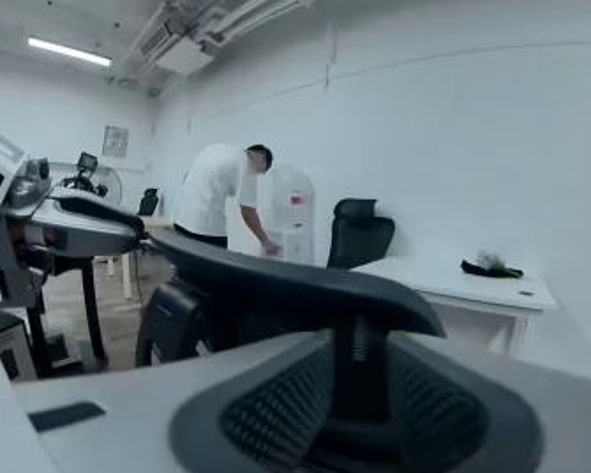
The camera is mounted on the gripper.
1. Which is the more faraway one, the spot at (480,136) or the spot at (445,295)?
the spot at (480,136)
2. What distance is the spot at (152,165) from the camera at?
4.85 m
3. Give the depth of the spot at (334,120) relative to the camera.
1.98 m
